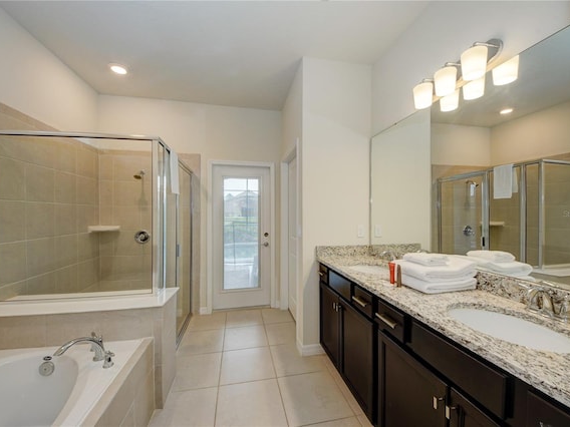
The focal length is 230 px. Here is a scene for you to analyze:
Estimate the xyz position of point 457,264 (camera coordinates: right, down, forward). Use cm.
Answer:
(97, 29, 133)

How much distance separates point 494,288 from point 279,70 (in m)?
2.42

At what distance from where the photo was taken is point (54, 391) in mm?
1293

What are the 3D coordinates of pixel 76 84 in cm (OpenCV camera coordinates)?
(-219, -135, 232)

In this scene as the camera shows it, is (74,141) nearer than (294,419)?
No

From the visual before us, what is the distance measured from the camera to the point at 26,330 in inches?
54.5

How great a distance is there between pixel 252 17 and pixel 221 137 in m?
1.54

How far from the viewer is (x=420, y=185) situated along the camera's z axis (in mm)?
1839

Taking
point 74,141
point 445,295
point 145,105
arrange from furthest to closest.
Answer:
point 145,105 > point 74,141 > point 445,295

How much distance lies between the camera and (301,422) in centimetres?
145

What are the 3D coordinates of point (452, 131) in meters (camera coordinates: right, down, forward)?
(1.10, -0.54, 1.55)

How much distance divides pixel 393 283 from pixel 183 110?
9.96 ft

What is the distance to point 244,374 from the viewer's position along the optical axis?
1864 mm

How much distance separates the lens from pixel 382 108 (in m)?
2.14

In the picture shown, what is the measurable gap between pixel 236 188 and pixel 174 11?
1.88 meters

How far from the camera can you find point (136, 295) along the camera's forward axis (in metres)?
1.67

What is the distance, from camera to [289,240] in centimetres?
296

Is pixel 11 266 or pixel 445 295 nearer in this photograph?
pixel 445 295

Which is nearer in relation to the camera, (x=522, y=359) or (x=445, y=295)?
(x=522, y=359)

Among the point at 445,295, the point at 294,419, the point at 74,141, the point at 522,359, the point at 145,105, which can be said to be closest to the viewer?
the point at 522,359

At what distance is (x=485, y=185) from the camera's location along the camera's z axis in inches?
51.8

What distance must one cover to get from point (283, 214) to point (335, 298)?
1461 mm

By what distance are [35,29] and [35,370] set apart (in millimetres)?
2474
